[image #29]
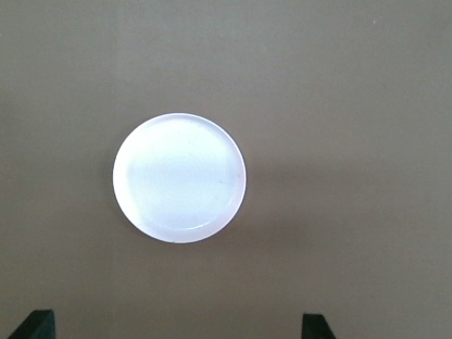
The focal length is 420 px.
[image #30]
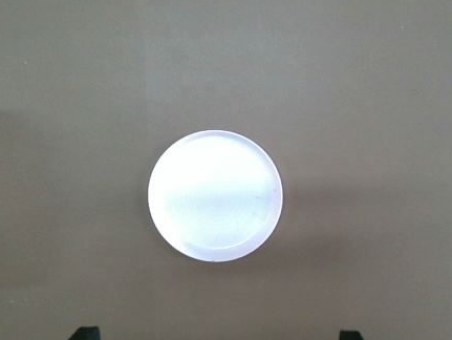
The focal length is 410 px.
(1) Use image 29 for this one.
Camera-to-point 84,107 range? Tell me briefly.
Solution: Around 579 mm.
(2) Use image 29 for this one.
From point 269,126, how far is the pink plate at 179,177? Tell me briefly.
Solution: Looks like 147 mm.
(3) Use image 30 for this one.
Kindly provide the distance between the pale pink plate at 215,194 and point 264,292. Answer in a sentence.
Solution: They're about 164 mm apart.
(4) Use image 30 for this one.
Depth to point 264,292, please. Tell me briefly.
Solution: 594 mm from the camera.
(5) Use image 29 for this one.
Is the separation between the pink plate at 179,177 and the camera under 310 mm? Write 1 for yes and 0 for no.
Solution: 0
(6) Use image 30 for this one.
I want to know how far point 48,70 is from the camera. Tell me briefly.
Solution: Somewhere near 567 mm.
